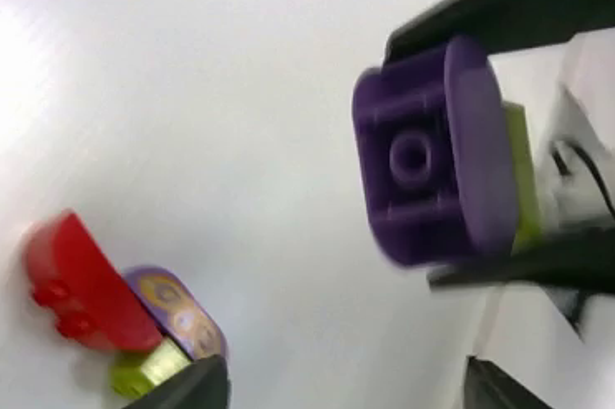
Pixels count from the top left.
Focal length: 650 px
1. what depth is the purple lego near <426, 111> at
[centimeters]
17.6 centimeters.
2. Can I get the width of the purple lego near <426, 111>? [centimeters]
4.4 centimeters.
